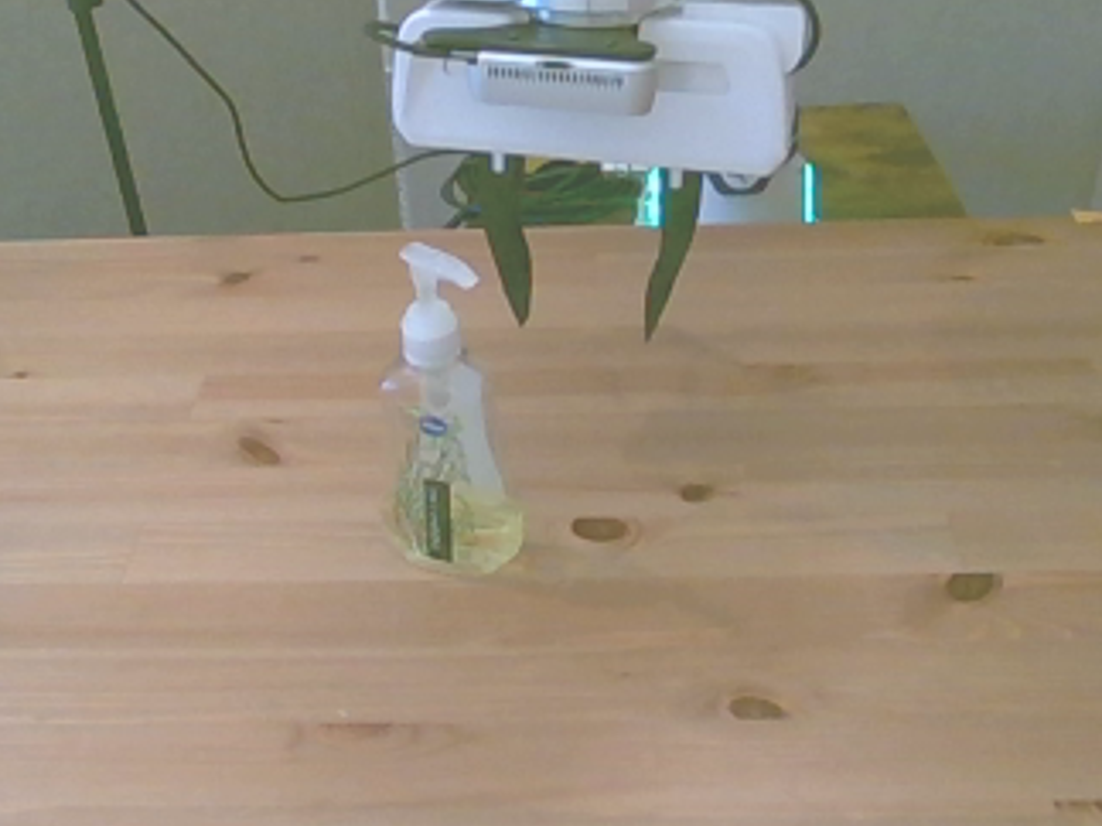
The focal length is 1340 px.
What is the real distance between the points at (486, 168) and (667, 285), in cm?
11.0
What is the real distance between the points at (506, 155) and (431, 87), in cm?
5.1
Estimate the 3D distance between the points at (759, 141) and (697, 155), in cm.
3.0
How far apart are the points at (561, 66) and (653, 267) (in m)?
0.113
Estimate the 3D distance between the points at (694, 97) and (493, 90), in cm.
10.0
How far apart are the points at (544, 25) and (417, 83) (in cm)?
7.7
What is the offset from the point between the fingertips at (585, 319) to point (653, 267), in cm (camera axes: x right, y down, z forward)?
3.3, -2.6, -3.6
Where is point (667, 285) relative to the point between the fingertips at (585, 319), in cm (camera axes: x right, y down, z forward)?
4.1, -1.7, -3.4
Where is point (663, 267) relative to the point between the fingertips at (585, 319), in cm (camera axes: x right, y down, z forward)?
3.9, -2.6, -3.7
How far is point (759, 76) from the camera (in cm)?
62.1
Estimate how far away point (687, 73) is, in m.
0.633
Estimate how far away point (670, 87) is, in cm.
63.5
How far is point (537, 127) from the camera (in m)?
0.662
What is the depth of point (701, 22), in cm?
61.9
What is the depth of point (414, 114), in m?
0.676
